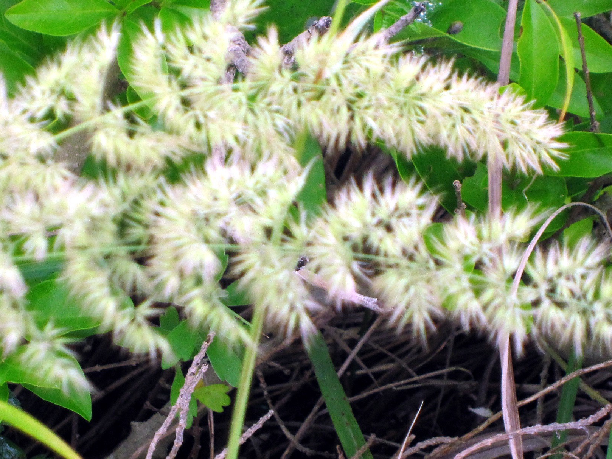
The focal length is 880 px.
<question>distance camera point (384, 410)
Answer in cm.</question>
<answer>42.0 cm</answer>
<question>distance camera the fluffy grass plume seen at (233, 201)
Answer in cm.</question>
<answer>23.6 cm</answer>
<question>distance camera the bare twig seen at (587, 76)
Answer in cm.</question>
<answer>31.5 cm</answer>
<question>distance camera point (47, 313)
Answer in cm.</question>
<answer>28.6 cm</answer>
<question>distance camera point (299, 397)
Answer in cm.</question>
<answer>42.0 cm</answer>
<question>distance camera point (7, 38)
Answer in cm.</question>
<answer>32.1 cm</answer>
